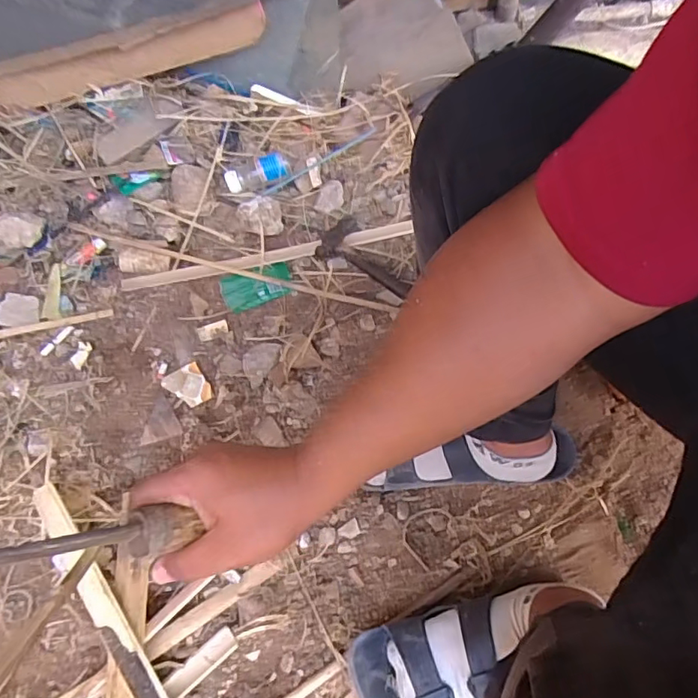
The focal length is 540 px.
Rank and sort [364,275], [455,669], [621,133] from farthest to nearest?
[364,275] > [455,669] > [621,133]

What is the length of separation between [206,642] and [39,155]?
0.71 m

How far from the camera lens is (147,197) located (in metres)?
0.81

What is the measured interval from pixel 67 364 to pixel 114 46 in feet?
1.49

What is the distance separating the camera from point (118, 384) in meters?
0.74

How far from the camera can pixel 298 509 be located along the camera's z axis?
1.179 ft

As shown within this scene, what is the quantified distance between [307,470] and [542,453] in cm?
34.1

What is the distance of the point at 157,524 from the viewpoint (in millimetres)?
350

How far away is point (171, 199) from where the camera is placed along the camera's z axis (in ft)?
2.66

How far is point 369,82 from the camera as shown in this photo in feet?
2.75

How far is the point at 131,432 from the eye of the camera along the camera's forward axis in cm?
72.1

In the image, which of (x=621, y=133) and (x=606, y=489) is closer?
(x=621, y=133)

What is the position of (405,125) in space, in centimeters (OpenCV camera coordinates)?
(9.1, -34.6, 80.5)

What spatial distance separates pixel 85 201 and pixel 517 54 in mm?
693

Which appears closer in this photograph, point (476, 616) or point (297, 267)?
point (476, 616)

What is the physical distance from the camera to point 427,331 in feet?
1.02

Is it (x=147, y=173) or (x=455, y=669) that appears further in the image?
(x=147, y=173)

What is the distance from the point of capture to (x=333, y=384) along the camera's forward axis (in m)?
0.72

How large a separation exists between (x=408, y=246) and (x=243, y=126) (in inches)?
12.54

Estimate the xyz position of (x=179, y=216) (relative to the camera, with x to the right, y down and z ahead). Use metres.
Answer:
(-0.248, -0.199, 0.806)

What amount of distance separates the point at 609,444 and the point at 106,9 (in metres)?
0.87

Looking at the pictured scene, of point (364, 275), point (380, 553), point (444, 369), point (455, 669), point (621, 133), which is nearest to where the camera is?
point (621, 133)

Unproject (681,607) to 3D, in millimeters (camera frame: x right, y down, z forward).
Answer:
(173, 133, 271)
